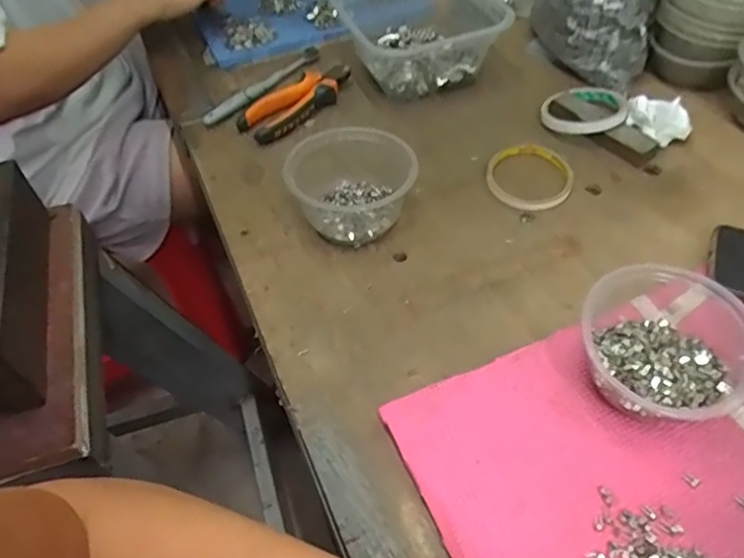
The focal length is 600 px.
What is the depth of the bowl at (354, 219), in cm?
55.7
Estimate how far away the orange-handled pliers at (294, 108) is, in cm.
67.6
